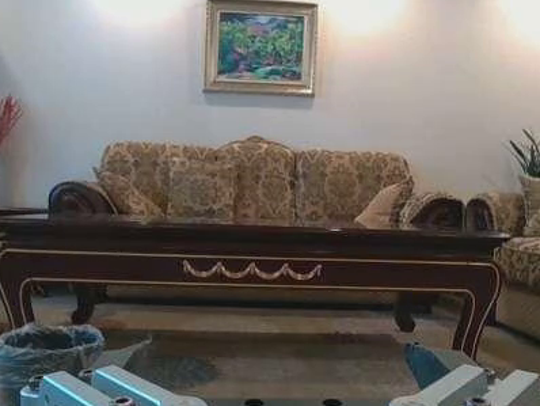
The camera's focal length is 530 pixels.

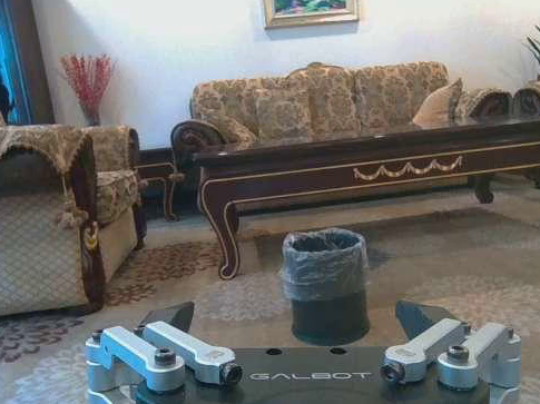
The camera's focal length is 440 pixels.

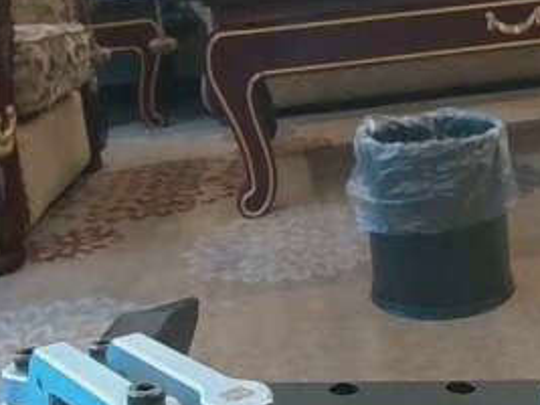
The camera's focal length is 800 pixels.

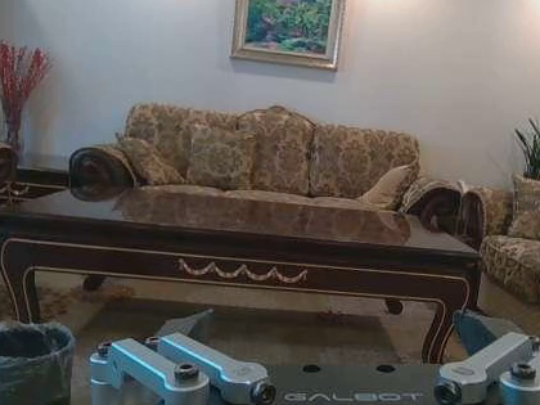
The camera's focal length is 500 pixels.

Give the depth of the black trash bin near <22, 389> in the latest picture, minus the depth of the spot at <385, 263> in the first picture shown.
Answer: -51 cm
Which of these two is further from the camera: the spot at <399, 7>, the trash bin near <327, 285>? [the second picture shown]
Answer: the spot at <399, 7>
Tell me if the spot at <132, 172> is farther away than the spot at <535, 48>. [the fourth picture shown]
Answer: no
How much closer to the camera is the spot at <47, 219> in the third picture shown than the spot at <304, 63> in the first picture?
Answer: 187 cm
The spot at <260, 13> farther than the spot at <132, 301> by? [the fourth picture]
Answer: approx. 123 cm
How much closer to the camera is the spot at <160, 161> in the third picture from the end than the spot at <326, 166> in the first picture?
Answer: 62 cm
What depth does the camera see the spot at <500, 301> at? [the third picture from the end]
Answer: approx. 132 cm
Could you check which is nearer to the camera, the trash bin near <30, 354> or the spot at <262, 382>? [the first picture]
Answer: the trash bin near <30, 354>
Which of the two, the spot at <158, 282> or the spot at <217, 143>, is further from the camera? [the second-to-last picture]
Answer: the spot at <217, 143>
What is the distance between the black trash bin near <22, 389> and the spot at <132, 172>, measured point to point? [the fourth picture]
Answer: approx. 188 cm
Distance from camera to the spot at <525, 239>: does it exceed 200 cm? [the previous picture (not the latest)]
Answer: no
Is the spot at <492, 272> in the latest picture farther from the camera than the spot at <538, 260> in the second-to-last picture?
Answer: yes
